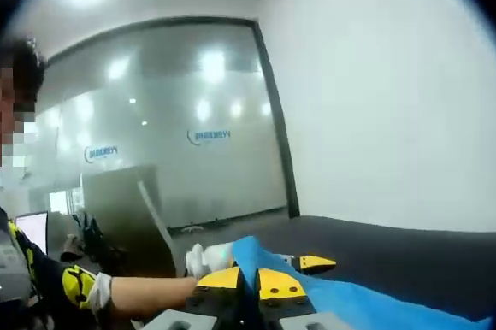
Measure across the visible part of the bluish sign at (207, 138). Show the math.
Physical size ≈ 23.7 cm
Edges: (187, 138), (229, 138)
Size in the image = 229 - 187 = 42 px
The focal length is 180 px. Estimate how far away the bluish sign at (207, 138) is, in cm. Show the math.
Distance from the camera = focal length · physical size / size in the image = 180 · 23.7 / 42 = 101.6 cm
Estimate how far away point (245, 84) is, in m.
1.052
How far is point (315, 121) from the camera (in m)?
0.818
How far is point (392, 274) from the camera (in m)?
0.250
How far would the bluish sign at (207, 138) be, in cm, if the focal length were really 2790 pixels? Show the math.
Distance from the camera = focal length · physical size / size in the image = 2790 · 23.7 / 42 = 1574.4 cm
